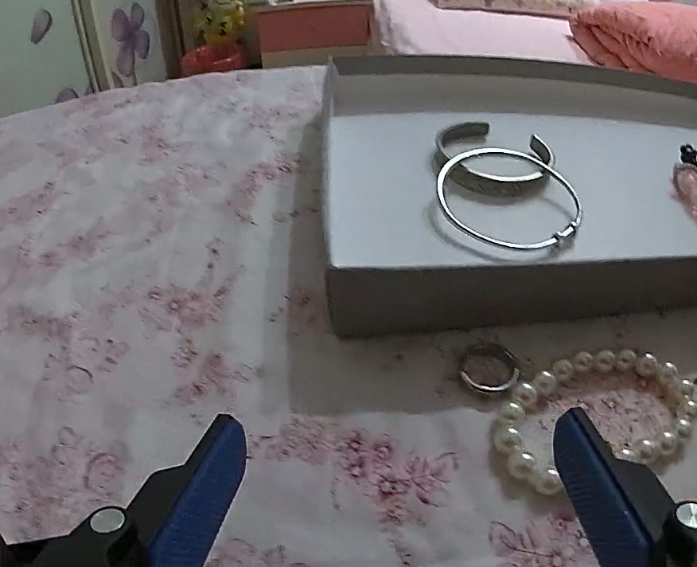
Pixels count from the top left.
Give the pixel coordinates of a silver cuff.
(x=494, y=167)
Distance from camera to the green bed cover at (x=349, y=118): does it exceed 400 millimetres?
I'd need a view that shows the green bed cover, and this one doesn't.
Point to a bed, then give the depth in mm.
(x=522, y=12), 1545 millimetres
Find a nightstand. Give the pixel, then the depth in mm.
(x=315, y=20), 1727 millimetres
